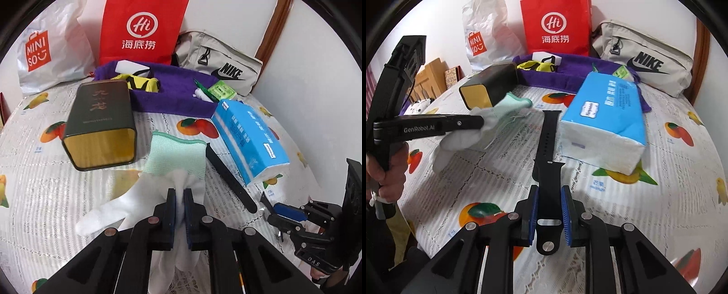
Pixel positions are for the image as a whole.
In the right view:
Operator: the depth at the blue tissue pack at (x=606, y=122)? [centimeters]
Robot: 12.1
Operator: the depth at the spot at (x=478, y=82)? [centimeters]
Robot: 20.7
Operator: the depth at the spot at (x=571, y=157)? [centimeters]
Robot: 16.7
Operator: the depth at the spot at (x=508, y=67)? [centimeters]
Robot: 25.1
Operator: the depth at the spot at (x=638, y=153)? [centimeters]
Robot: 11.6
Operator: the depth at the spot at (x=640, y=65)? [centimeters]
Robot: 28.3
